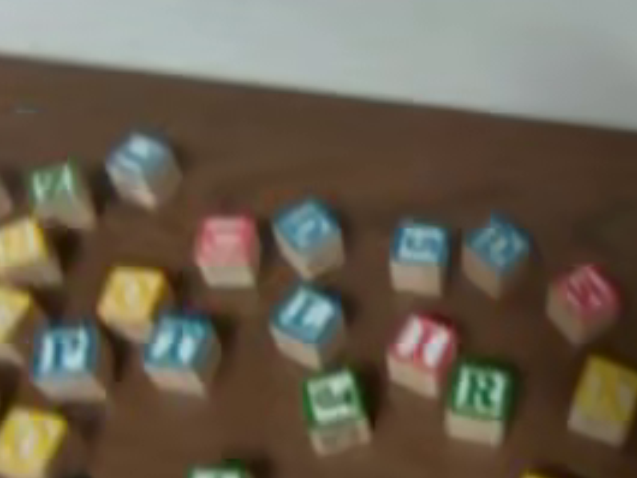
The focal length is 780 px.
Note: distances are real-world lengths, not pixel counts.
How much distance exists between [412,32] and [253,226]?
0.169 m

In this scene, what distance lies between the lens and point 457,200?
0.517m

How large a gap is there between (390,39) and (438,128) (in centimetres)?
7.1

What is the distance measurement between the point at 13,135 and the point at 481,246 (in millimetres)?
349

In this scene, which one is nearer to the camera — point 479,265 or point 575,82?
point 479,265

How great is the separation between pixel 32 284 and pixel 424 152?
26.1 cm

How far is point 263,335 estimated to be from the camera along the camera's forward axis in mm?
478

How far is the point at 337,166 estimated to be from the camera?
0.548m

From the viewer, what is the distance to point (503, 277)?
448 millimetres

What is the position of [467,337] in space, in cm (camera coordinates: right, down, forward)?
(8.9, 5.8, 45.6)

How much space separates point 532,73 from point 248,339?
0.258 m

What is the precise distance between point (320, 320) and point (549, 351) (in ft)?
0.437

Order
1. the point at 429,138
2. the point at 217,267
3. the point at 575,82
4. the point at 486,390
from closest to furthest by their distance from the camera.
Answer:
the point at 486,390 → the point at 217,267 → the point at 575,82 → the point at 429,138

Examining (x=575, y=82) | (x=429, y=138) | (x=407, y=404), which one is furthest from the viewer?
(x=429, y=138)

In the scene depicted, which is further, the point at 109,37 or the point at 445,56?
the point at 109,37

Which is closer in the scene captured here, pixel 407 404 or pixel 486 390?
pixel 486 390

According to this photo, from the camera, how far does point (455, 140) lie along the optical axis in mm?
547

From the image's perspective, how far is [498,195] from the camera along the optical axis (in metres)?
0.513

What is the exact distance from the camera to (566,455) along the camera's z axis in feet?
1.329

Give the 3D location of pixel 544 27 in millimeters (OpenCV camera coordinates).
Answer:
(146, -138, 487)

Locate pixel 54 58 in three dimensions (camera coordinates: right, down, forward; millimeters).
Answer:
(-196, -138, 648)

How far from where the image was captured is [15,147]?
596 mm

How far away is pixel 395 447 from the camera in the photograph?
0.424 meters
